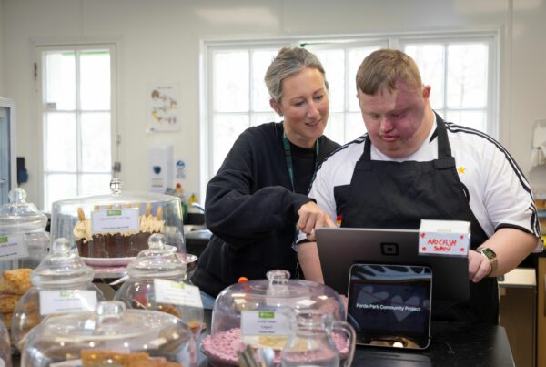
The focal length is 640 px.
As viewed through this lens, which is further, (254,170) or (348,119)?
(348,119)

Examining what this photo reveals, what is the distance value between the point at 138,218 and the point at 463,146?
100cm

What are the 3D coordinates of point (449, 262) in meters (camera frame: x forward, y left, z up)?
(1.46, -0.40, -0.18)

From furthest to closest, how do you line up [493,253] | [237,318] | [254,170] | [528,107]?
[528,107] > [254,170] > [493,253] > [237,318]

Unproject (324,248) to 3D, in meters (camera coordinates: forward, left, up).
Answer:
(1.55, -0.12, -0.16)

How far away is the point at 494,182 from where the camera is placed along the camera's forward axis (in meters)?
1.75

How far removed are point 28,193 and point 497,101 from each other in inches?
138

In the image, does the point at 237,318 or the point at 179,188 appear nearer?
the point at 237,318

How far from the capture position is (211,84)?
4695 mm

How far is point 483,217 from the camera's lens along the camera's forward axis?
178cm

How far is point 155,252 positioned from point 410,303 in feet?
2.00

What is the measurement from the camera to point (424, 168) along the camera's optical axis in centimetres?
182

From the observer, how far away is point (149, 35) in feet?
15.5

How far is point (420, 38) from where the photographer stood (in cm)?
436

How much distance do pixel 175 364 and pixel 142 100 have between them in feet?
12.6

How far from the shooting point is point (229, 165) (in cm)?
215

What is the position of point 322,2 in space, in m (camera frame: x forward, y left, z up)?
(4.45, -0.34, 1.26)

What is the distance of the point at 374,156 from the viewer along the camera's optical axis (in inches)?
75.0

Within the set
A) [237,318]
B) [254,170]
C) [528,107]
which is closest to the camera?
[237,318]

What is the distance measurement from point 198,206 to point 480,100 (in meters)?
2.02

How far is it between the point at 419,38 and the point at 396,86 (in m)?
2.77

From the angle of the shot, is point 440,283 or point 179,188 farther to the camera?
point 179,188

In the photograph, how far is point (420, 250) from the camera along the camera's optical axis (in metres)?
1.42
